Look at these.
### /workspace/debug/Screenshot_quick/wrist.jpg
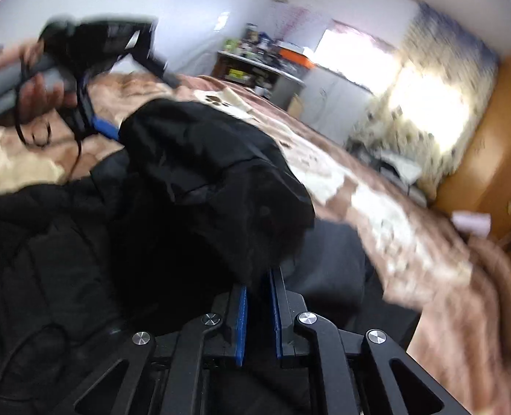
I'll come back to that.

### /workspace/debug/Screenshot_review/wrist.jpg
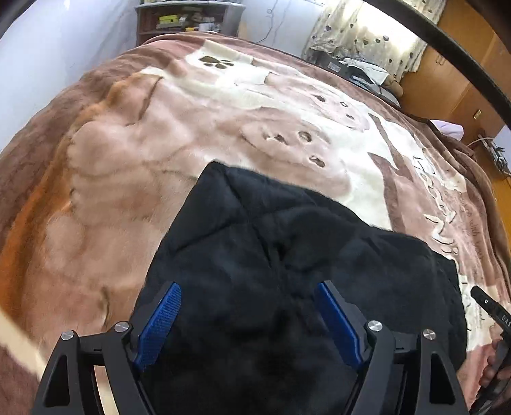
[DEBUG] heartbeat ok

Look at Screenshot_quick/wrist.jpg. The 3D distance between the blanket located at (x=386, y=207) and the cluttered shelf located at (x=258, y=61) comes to 167cm.
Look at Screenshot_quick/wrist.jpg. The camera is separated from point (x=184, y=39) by 134cm.
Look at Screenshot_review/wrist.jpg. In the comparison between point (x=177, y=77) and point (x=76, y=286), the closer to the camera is point (x=76, y=286).
